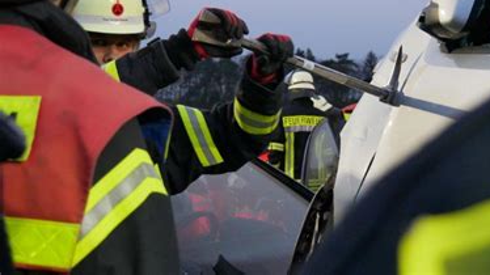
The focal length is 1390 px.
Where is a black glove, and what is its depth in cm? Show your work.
Position in the image: (218, 33)
Edges: (190, 37), (246, 28)
Span in pixels = sqrt((246 - 190)**2 + (37 - 28)**2) = 57 px
True span ~ 15.4 cm
Depth = focal length * true span / span in pixels = 1390 * 15.4 / 57 = 375.5 cm
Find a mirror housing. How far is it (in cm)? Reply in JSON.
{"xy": [452, 0], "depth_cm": 350.1}
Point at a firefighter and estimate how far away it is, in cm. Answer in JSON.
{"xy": [163, 60], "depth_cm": 381.4}
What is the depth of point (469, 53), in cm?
365.2
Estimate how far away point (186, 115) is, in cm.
375.0
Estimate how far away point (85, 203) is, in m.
2.543
